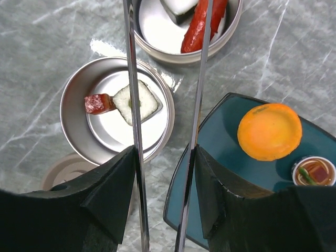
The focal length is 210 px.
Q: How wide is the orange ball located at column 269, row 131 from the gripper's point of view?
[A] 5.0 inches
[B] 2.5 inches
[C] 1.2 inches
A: B
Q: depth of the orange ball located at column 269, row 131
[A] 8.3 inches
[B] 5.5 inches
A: A
